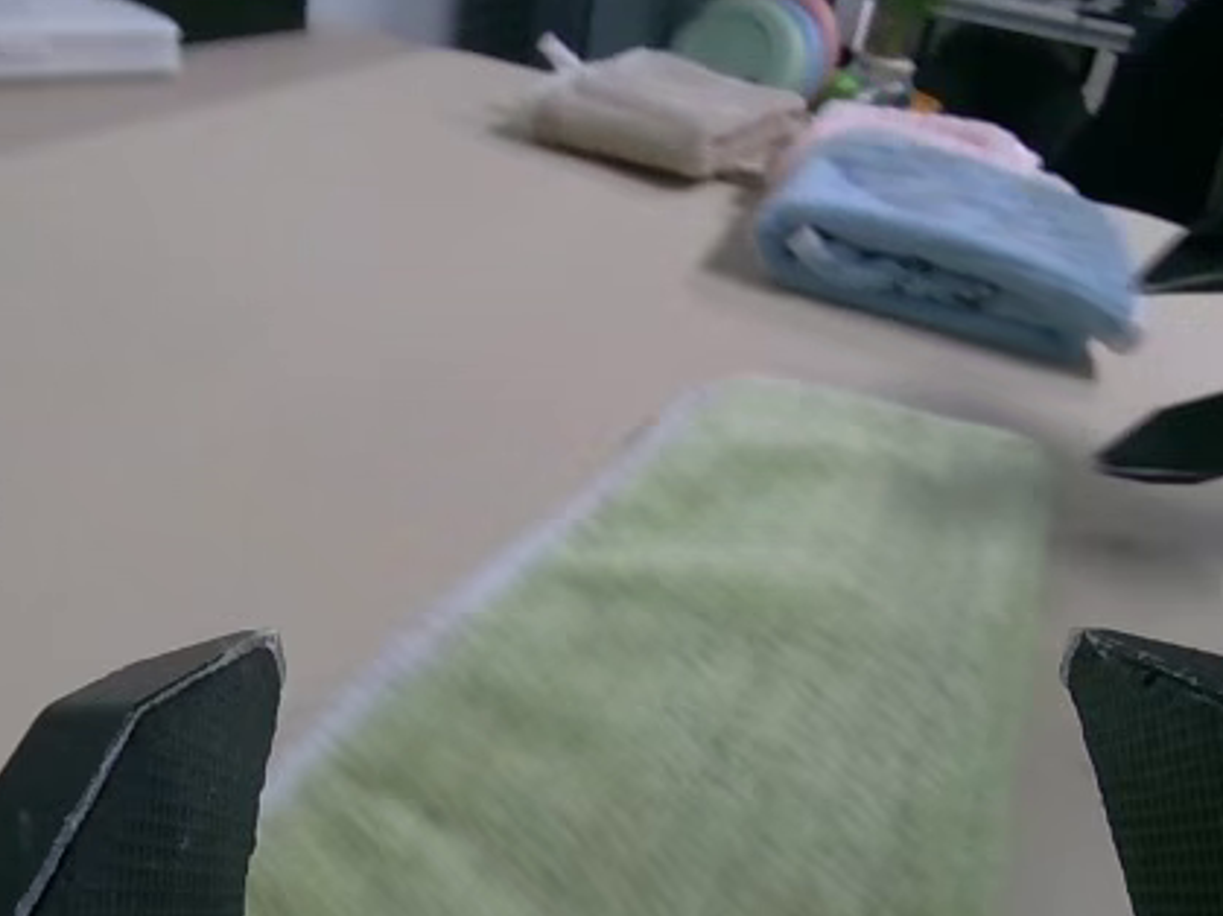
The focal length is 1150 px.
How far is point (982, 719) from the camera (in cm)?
25.3
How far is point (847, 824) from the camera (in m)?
0.214
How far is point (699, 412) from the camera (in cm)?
36.2
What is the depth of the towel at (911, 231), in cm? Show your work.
True size: about 15.5 cm
Opposite edges: (772, 192), (1135, 294)
Size in the image = sqrt((1135 - 772)^2 + (294 - 192)^2) = 377 px
Depth = focal length * true size / size in the image = 1150 * 15.5 / 377 = 47.3 cm
